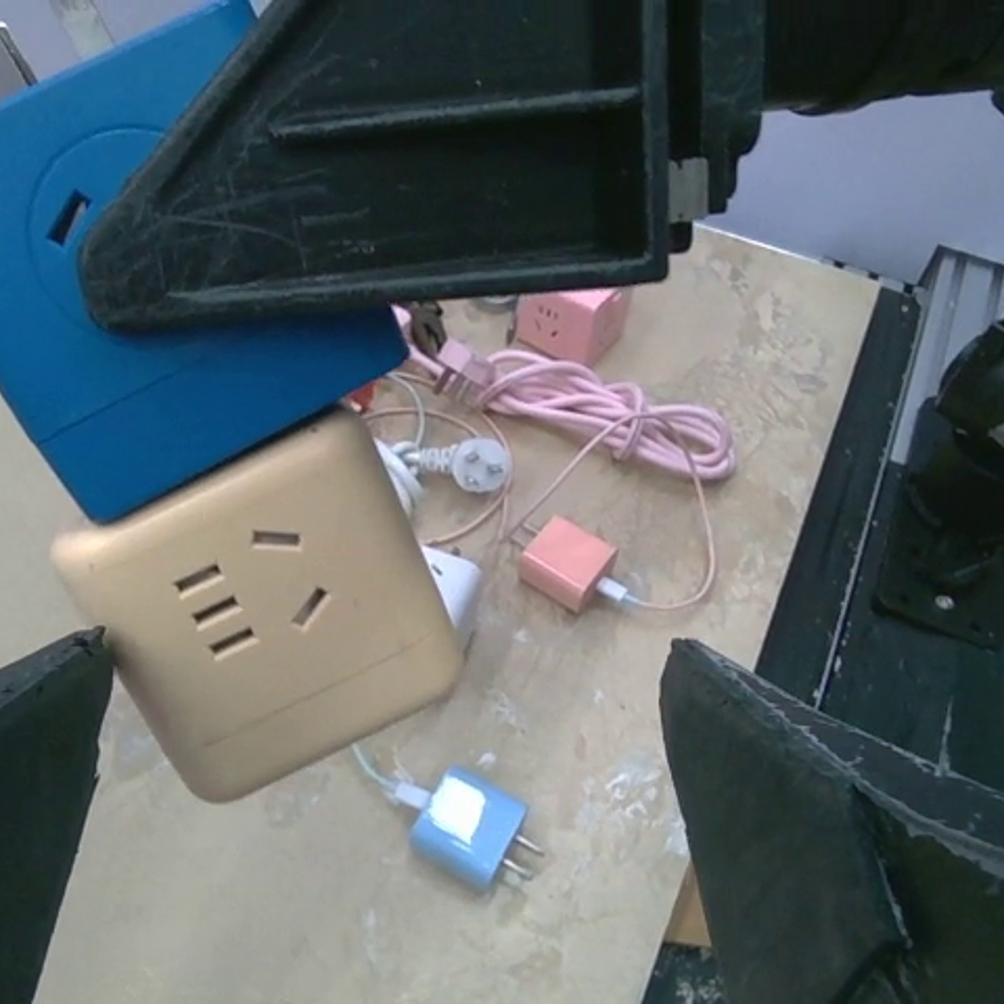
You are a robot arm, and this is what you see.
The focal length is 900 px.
If you stood behind the lens, would the small blue charger at (473, 825) be on your right compared to the gold cube socket at (266, 609)?
yes

Which edge should a side-to-side scan start from, right or left, if the small blue charger at (473, 825) is meant to come ahead of the gold cube socket at (266, 609)?
right

Discarding the one that sits lower in the picture, which of the small blue charger at (473, 825) or the gold cube socket at (266, 609) is kept?
the gold cube socket

